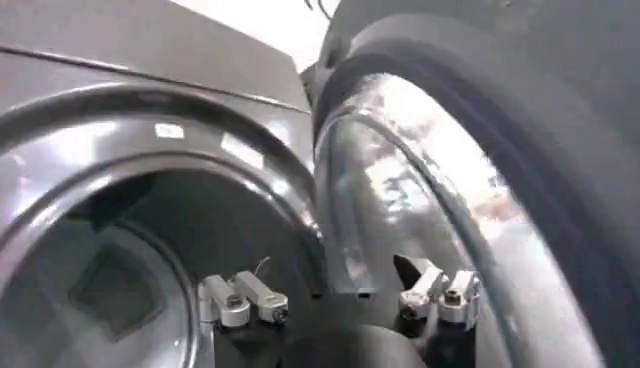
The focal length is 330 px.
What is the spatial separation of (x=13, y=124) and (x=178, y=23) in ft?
0.93

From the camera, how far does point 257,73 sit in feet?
1.98

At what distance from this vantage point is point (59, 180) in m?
0.29

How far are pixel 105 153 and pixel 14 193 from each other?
0.09m

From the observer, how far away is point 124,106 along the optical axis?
0.37 metres

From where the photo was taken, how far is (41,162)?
0.29 metres

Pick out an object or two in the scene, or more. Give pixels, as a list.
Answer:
- drum (100, 280)

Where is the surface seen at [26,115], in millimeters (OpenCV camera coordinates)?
(-267, -66, 298)

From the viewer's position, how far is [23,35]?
321 mm

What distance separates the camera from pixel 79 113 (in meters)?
0.34

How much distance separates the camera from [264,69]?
625 mm

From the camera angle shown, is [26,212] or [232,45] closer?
[26,212]

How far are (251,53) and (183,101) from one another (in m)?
0.24

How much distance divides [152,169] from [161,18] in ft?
0.80

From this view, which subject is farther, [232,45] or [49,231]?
[232,45]

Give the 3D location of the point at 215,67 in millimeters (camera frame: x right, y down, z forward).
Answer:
(-166, -191, 519)

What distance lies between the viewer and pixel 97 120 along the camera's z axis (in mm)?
346

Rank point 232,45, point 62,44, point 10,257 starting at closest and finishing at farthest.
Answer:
point 10,257
point 62,44
point 232,45
